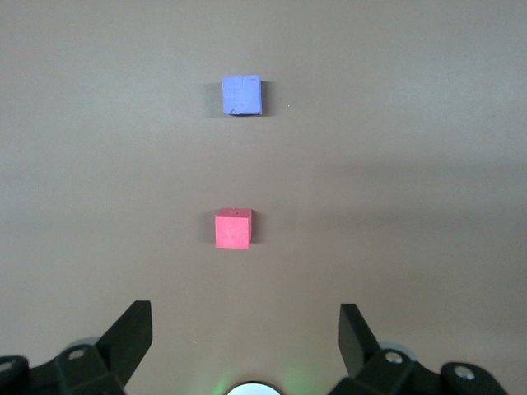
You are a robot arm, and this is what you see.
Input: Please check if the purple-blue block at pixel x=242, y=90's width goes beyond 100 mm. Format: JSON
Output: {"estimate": false}
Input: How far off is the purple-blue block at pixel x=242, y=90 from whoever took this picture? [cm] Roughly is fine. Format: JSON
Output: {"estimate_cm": 52}
